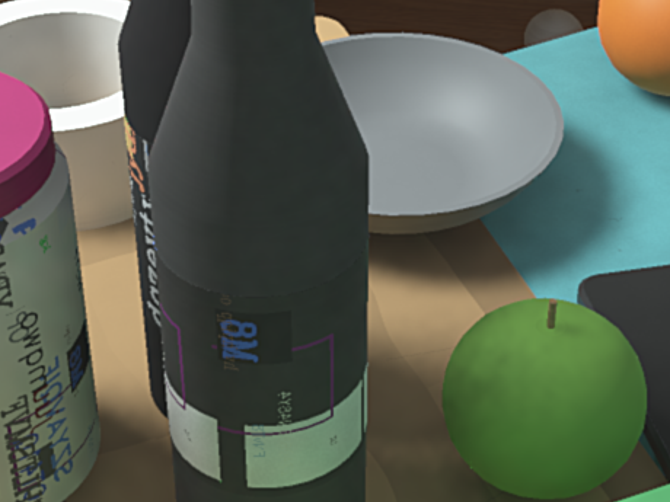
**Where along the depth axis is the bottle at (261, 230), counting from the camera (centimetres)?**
42.5 centimeters

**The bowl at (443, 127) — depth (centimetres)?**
70.1 centimeters

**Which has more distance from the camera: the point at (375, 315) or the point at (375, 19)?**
the point at (375, 19)

